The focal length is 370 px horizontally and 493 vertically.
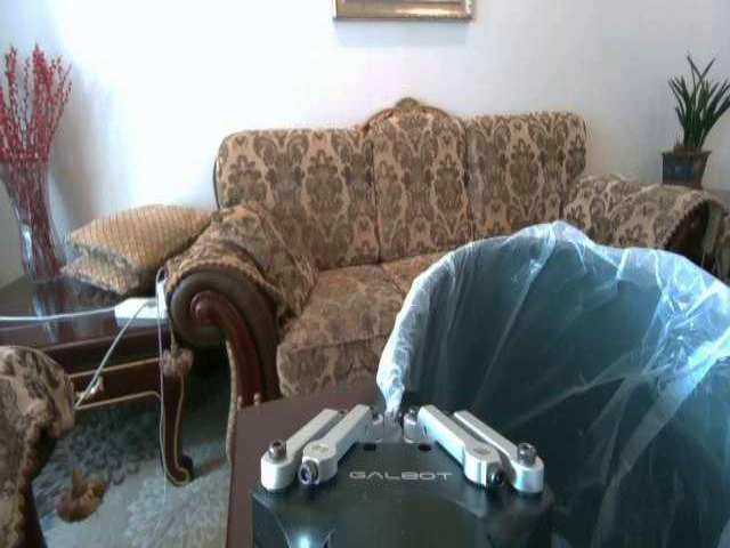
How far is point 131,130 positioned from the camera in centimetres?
186.3

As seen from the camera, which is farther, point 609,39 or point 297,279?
point 609,39

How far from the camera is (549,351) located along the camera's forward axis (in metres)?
0.268

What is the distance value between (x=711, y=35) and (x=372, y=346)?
10.180ft

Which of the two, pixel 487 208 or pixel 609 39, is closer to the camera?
pixel 487 208

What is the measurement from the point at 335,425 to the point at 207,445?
1.628 m

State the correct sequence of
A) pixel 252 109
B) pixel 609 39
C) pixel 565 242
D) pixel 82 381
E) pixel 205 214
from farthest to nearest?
pixel 609 39
pixel 252 109
pixel 205 214
pixel 82 381
pixel 565 242

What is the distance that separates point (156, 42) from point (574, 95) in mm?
2485

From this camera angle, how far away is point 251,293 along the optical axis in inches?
49.66

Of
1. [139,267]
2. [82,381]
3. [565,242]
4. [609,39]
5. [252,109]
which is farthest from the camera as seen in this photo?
[609,39]

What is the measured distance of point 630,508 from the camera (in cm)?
25.1

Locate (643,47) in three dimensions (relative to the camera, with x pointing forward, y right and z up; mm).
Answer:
(2500, 1878, 1154)

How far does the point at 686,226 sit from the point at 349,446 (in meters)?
2.062

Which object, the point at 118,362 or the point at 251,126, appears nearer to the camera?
the point at 118,362

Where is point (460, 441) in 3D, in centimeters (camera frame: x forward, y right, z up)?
(14.2, 3.6, -4.8)

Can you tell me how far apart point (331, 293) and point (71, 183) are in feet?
4.665

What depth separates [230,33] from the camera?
189.4 cm

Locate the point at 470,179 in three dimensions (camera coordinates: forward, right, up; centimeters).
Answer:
(204.1, 56.5, 39.1)

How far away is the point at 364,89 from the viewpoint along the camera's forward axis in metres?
2.112

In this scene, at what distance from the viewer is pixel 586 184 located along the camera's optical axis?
2078 mm

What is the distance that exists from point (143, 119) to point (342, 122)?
102.4cm

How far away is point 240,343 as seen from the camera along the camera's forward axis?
1.260 m

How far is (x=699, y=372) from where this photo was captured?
216mm
